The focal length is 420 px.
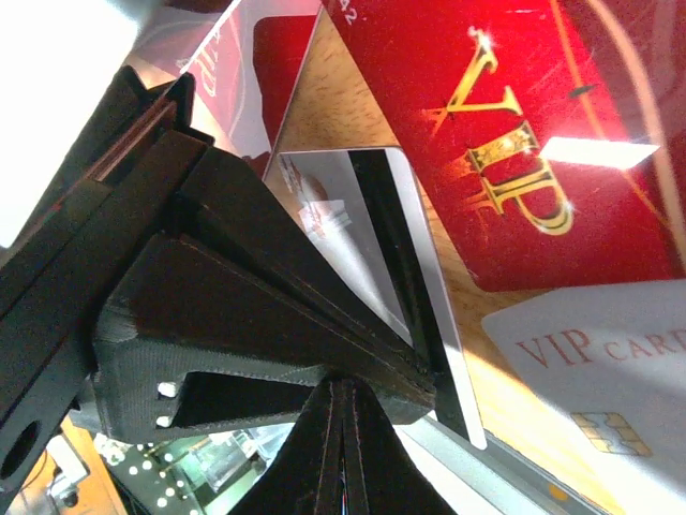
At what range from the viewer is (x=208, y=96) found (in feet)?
0.451

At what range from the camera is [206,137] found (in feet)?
0.356

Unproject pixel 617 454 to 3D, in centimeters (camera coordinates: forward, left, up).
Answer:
(7.5, -5.0, -3.6)

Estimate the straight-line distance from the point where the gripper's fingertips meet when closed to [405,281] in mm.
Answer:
32

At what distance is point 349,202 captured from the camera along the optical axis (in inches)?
4.05

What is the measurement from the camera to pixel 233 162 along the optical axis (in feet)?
0.316

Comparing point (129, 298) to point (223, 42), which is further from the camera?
point (223, 42)

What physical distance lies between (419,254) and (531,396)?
0.037 meters

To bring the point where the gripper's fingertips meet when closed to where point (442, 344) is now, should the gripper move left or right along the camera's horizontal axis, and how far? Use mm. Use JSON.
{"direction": "right", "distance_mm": 24}

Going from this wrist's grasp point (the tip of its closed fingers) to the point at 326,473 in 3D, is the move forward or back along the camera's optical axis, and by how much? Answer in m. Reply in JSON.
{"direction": "back", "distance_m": 0.034}

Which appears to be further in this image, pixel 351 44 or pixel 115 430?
pixel 115 430

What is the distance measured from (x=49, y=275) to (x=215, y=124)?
95 mm

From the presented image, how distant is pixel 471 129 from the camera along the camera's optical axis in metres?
0.064

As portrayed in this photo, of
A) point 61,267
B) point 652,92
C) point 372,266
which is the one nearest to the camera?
point 652,92

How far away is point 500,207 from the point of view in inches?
2.65

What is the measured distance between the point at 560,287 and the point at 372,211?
1.75 inches

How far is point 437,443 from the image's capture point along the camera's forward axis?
0.140 m

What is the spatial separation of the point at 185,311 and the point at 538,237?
5.9 cm

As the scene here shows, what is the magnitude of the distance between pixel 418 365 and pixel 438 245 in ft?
0.131

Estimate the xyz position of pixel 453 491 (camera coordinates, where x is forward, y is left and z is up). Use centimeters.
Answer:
(14.2, -3.9, -8.1)

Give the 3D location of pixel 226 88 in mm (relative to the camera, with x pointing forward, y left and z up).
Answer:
(124, 34, 49)

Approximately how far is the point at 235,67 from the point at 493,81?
80mm

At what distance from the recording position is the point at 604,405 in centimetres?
7.1

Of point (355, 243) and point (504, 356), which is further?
point (355, 243)

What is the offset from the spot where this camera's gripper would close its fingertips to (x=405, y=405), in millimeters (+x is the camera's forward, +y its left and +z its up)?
(8, -15, -3)

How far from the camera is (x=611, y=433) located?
0.241ft

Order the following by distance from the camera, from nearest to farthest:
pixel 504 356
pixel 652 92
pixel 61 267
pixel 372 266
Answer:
pixel 652 92 → pixel 61 267 → pixel 504 356 → pixel 372 266
